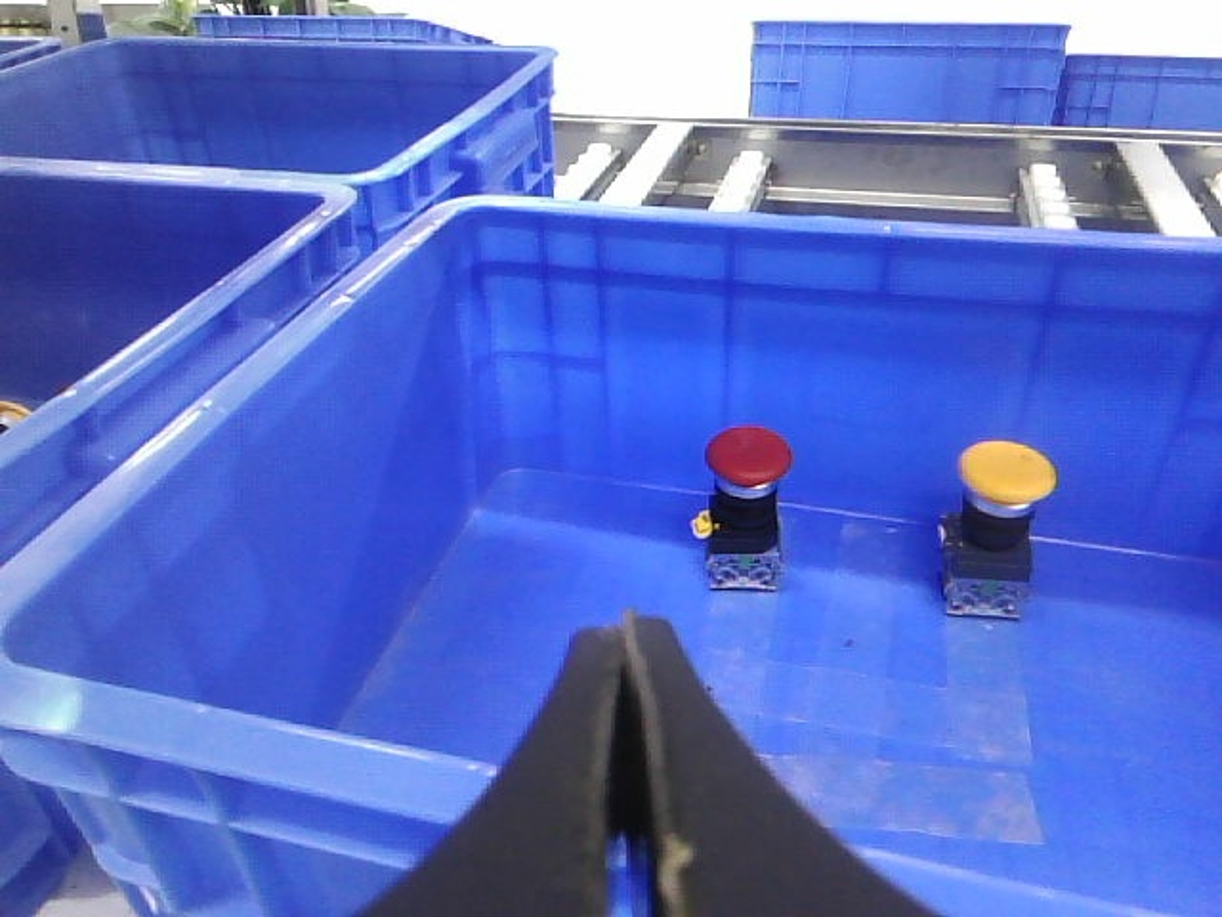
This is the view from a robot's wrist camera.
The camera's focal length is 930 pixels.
Check whether the red button at (749,457) measures more than 80 millimetres from side to side. True or false? false
Camera distance of the yellow button at (1007,472) in mm? 384 millimetres
